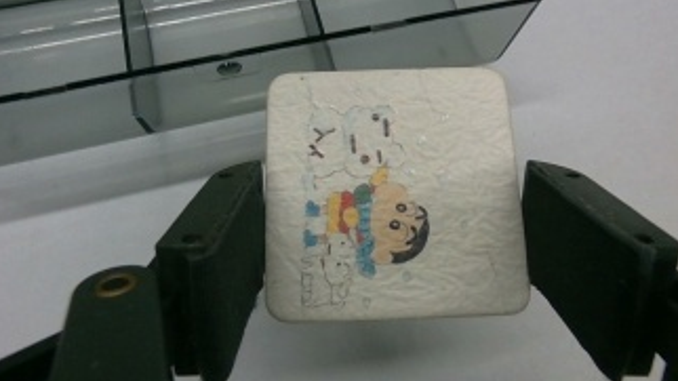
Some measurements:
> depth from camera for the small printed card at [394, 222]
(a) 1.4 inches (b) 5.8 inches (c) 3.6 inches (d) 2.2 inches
(c)
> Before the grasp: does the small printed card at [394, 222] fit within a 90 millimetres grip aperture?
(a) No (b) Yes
(b)
